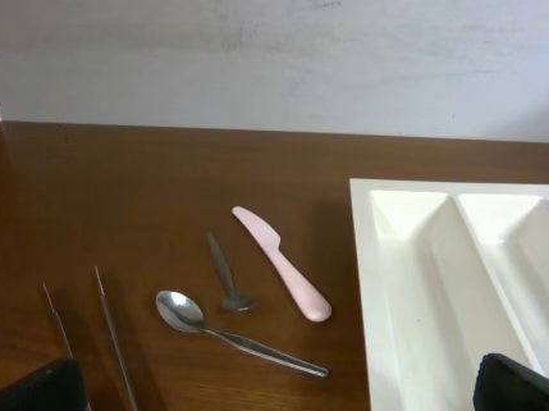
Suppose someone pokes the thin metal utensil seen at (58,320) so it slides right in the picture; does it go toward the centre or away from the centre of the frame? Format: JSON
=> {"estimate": "toward the centre"}
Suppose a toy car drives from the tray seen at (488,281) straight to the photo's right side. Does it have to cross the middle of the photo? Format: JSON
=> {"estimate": "no"}
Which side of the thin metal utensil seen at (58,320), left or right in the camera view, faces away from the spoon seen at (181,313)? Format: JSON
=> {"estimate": "left"}
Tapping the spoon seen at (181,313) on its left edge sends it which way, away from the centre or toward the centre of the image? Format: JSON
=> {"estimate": "toward the centre"}
